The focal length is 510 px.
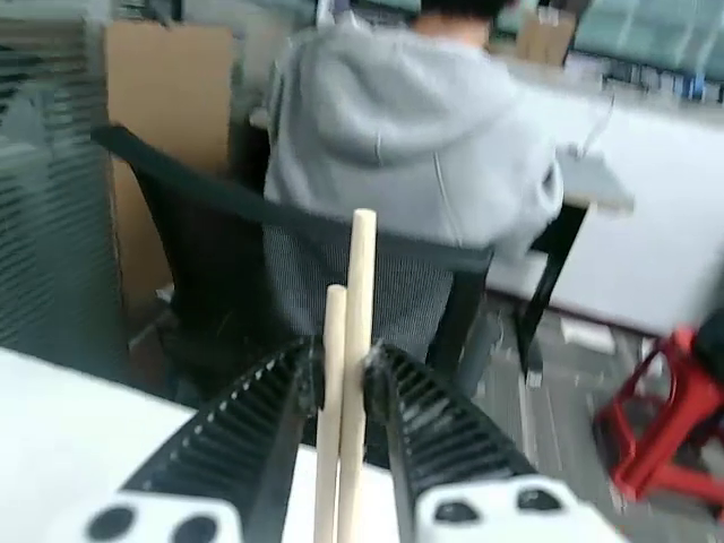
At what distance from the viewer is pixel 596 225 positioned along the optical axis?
73.92 inches

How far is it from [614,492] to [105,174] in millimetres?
1460

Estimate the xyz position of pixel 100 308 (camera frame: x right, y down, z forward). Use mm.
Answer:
(-504, 92, 1014)

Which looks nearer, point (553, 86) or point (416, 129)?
point (416, 129)

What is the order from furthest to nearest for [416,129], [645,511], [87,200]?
[645,511], [87,200], [416,129]

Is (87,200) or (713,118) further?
(713,118)

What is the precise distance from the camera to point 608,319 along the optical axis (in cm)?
204.2

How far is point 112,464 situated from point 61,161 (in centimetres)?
61.8

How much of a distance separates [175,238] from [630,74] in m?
1.818

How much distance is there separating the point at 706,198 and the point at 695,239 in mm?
152

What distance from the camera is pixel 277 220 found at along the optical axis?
58.0 cm

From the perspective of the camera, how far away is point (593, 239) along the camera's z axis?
6.247 ft

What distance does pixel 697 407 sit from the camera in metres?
1.234

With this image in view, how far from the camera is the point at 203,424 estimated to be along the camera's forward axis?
96 millimetres

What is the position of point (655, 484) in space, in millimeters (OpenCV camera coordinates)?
(790, 591, 1360)

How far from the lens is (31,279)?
865 millimetres

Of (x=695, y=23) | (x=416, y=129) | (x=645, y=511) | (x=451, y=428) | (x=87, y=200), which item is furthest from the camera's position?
(x=695, y=23)

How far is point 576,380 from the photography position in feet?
5.797

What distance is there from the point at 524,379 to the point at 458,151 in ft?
4.131

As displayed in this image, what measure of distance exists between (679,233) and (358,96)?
5.287 ft

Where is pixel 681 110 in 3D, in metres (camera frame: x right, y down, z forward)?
(1.079, -0.502, 1.711)

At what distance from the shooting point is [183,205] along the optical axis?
649 millimetres
